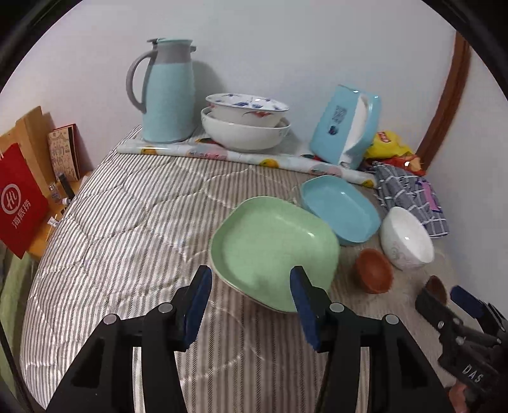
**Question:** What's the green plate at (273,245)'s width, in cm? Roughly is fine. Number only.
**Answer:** 14

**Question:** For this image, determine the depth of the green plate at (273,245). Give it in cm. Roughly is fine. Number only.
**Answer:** 25

